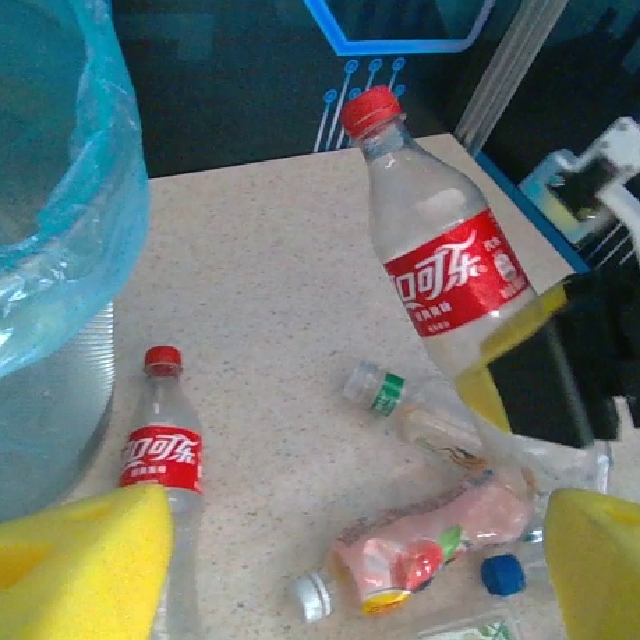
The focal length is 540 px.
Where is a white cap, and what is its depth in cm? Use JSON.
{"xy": [310, 589], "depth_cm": 37.0}
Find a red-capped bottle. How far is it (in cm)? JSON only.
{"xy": [163, 449], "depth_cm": 38.4}
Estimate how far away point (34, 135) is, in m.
0.339
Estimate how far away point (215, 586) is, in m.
0.400
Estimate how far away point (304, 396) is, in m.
0.514
